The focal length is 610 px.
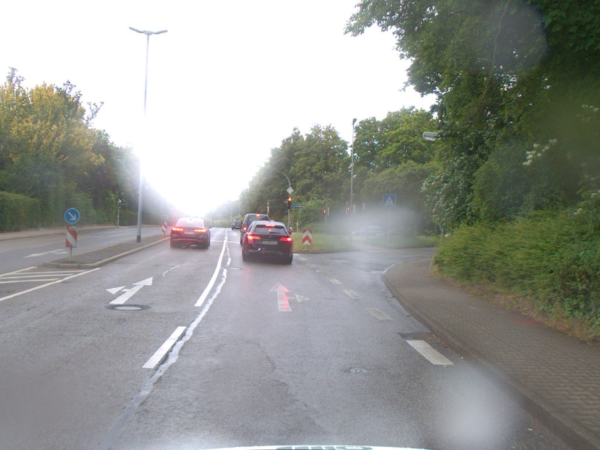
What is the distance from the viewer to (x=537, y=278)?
10467mm

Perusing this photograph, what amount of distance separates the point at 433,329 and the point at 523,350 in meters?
2.25

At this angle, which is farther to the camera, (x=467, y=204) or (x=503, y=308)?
(x=467, y=204)

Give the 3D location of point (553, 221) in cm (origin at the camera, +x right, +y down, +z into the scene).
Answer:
(534, -8, 1282)

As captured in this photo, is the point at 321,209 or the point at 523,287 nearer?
the point at 523,287

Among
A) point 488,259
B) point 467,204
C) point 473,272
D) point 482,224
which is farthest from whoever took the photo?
point 467,204

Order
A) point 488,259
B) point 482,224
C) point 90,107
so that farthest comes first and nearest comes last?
1. point 90,107
2. point 482,224
3. point 488,259

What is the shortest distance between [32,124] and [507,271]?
41474 mm

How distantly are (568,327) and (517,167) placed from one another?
6.42m

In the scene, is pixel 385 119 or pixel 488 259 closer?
pixel 488 259

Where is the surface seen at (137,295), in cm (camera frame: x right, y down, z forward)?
(-324, 135, 1204)

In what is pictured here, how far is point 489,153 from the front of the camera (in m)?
18.5

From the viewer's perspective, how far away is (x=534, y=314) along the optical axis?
10241 mm

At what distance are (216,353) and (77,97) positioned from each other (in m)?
45.0

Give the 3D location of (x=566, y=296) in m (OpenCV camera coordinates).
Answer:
(4.19, 1.08, 9.57)

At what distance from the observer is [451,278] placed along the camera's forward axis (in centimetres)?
1740

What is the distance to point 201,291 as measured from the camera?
1306 cm

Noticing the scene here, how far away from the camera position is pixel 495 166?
14.5m

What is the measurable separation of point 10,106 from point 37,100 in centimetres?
207

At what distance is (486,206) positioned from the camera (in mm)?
15269

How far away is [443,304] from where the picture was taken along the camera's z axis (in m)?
11.5

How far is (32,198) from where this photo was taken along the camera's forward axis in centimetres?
4380

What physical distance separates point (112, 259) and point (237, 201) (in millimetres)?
4833
